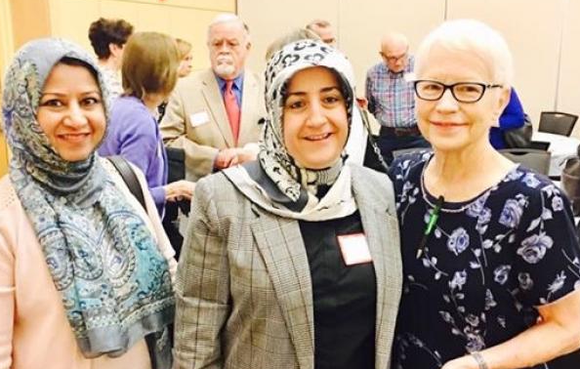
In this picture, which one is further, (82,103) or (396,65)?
(396,65)

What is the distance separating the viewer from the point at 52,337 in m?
1.22

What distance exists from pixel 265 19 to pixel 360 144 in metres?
5.37

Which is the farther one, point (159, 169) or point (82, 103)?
point (159, 169)

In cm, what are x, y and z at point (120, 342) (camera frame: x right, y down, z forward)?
(-34, 32, 124)

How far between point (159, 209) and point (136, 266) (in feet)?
3.64

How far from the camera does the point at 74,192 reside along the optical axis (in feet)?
4.19

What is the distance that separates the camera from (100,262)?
1.26 meters

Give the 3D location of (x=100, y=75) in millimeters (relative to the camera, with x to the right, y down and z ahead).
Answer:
(-391, -224, 1288)

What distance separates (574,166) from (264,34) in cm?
606

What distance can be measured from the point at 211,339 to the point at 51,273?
0.34 m

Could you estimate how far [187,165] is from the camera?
2.98m

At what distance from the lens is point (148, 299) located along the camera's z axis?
1.35m

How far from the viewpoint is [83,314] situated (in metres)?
1.19

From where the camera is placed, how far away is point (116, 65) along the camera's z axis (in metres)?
3.73

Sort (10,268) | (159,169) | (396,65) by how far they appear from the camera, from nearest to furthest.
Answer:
(10,268) → (159,169) → (396,65)

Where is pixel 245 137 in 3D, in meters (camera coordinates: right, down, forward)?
(-0.22, -0.23, 3.05)

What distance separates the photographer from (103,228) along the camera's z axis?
4.29 feet

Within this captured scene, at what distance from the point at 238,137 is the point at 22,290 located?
1945 mm

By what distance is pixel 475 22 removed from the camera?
1.18 meters

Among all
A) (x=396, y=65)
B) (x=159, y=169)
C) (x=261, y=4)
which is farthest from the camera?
(x=261, y=4)

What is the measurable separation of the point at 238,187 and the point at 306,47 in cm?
31

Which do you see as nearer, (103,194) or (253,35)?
(103,194)
